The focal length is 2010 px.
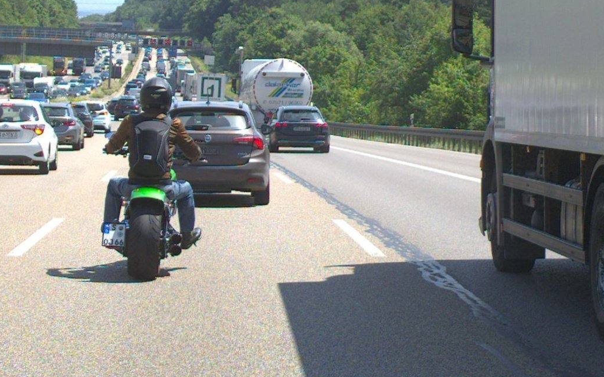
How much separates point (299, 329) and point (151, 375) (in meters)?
2.42

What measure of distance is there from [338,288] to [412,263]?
8.06 feet

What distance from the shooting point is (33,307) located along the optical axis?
14254mm

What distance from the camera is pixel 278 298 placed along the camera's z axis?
15122 mm

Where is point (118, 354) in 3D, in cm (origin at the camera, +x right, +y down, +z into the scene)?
(-107, 96, 1174)

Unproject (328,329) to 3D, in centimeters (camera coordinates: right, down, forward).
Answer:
(17, 91, 1310)

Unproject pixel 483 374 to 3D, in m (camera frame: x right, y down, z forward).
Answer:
(1.00, 1.02, 11.08)

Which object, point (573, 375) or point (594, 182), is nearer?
point (573, 375)

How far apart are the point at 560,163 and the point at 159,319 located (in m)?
4.26

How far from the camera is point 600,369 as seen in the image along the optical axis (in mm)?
11494

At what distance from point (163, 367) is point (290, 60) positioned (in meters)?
68.3

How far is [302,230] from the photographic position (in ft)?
74.6

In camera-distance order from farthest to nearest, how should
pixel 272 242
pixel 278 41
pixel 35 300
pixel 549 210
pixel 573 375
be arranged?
pixel 278 41 > pixel 272 242 > pixel 549 210 > pixel 35 300 > pixel 573 375

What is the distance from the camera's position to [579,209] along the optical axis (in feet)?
50.2

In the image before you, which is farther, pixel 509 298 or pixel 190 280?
pixel 190 280

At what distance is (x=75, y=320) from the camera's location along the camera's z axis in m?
13.5

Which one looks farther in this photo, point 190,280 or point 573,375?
point 190,280

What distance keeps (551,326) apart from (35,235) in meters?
9.30

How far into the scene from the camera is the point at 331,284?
16209 millimetres

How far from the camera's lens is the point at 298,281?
54.0 ft

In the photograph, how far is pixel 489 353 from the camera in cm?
1196

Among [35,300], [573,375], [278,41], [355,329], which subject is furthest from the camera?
[278,41]

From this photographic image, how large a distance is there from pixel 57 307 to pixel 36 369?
331cm
